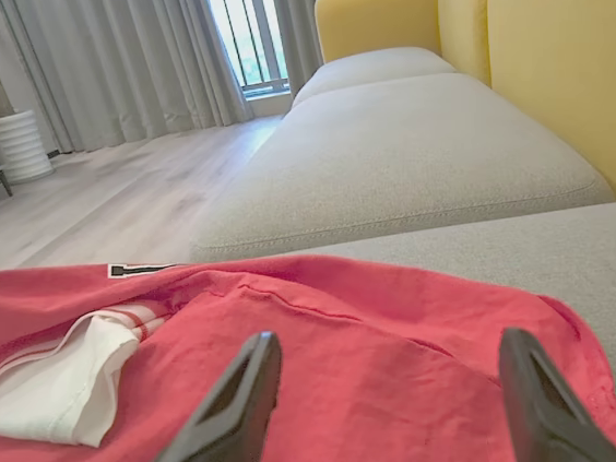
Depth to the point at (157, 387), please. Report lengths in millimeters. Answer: The distance between the lens and the point at (157, 387) is 257 mm.
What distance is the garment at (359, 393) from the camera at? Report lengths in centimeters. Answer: The z-distance from the camera to the garment at (359, 393) is 23.2 cm.
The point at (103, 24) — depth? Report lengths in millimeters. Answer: Looking through the camera, the point at (103, 24) is about 3835 mm away.
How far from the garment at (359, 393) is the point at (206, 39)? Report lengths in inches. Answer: The 3D distance between the point at (206, 39) and the garment at (359, 393) comes to 151.2 in.
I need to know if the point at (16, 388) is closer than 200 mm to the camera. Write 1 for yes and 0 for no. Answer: 0
